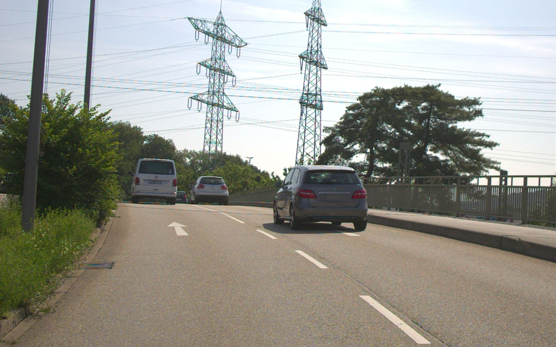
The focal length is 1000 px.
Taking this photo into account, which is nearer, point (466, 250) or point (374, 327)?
point (374, 327)

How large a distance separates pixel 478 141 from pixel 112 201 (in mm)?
47300

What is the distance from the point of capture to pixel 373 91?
65.1 m

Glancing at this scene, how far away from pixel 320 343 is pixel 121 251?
9062mm

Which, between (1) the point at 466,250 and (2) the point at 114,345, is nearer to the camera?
(2) the point at 114,345

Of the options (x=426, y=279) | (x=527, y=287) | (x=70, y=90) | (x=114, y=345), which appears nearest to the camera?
(x=114, y=345)

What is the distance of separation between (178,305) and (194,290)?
1246mm

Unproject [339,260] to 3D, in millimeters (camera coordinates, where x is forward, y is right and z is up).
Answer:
(15781, 971, -1368)

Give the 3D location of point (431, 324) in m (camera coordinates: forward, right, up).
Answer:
(9.61, 1.48, -1.44)

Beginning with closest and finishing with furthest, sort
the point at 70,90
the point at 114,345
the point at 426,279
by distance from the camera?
the point at 114,345, the point at 426,279, the point at 70,90

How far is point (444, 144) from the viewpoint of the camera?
220 feet

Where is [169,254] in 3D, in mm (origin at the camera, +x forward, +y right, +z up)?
(16686, -1818, -1354)

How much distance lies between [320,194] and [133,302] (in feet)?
38.0

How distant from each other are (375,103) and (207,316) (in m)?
54.9

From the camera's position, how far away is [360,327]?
9.32 metres

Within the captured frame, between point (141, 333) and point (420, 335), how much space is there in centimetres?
250

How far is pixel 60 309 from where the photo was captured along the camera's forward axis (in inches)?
413

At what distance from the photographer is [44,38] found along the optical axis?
1599 centimetres

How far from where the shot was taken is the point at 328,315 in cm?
1017

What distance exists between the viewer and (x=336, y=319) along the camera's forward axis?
32.4 feet

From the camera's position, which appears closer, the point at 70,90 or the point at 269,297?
the point at 269,297

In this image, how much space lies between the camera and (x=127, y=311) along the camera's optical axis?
1034 cm

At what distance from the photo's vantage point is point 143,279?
12994 millimetres
